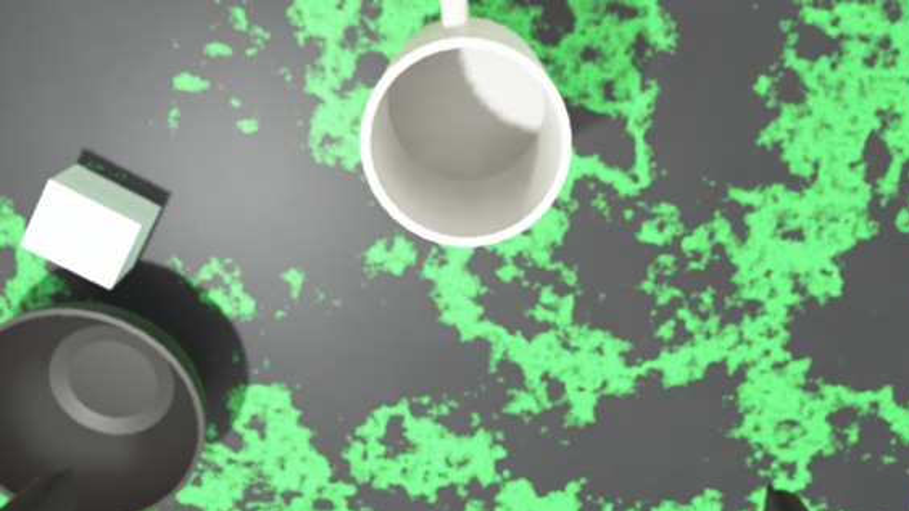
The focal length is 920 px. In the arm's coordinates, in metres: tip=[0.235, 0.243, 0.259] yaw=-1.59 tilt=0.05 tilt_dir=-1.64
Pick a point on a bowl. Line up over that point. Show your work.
Bowl: at (99, 408)
Where the gripper would land: (454, 75)
Error right in the picture: about -0.188 m
Error up in the picture: about -0.178 m
Picture right, in the arm's axes = (cos(yaw), sin(yaw)) = (cos(-1.59), sin(-1.59)) = (-0.019, -1.000)
Picture up, in the arm's axes = (-sin(yaw), cos(yaw)) = (1.000, -0.019)
Move = error right * picture right + error up * picture up = -0.188 * (-0.019, -1.000) + (-0.178) * (1.000, -0.019) = (-0.174, 0.191) m
Goal = tip + move = (0.235, 0.243) + (-0.174, 0.191) = (0.061, 0.434) m
Length of the move = sqrt((-0.174)^2 + 0.191^2) = 0.258 m
Lined up before the move (within 0.02 m)? 0.258 >= 0.02, so no
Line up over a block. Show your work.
Block: at (91, 224)
Where the gripper would land: (454, 75)
Error right in the picture: about -0.167 m
Error up in the picture: about -0.067 m
Picture right, in the arm's axes = (cos(yaw), sin(yaw)) = (cos(-1.59), sin(-1.59)) = (-0.019, -1.000)
Picture up, in the arm's axes = (-sin(yaw), cos(yaw)) = (1.000, -0.019)
Move = error right * picture right + error up * picture up = -0.167 * (-0.019, -1.000) + (-0.067) * (1.000, -0.019) = (-0.064, 0.168) m
Goal = tip + move = (0.235, 0.243) + (-0.064, 0.168) = (0.171, 0.411) m
Length of the move = sqrt((-0.064)^2 + 0.168^2) = 0.180 m
Lined up before the move (within 0.02 m)? 0.180 >= 0.02, so no
